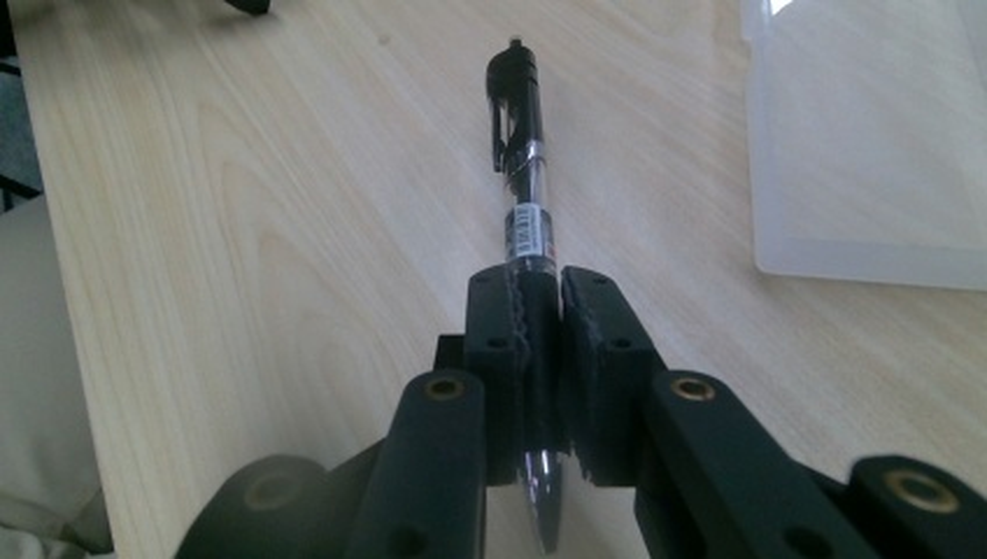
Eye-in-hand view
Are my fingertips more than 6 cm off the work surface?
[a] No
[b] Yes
a
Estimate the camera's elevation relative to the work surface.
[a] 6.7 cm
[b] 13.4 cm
b
